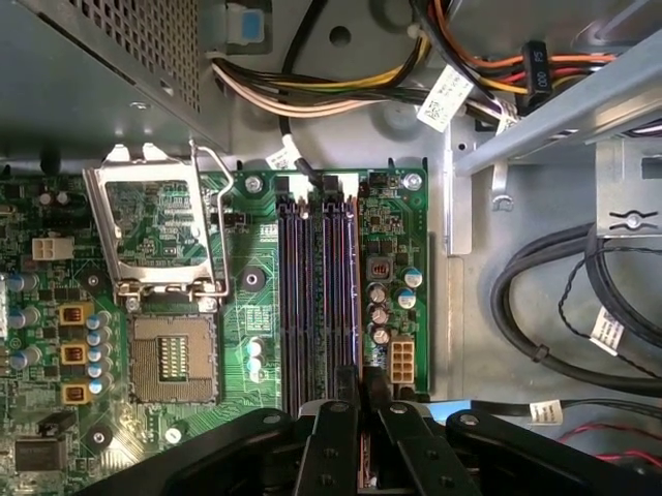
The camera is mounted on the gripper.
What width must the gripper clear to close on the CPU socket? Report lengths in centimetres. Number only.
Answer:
4.0
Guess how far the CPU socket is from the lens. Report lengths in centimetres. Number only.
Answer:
19.0
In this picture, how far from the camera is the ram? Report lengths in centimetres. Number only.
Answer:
17.6
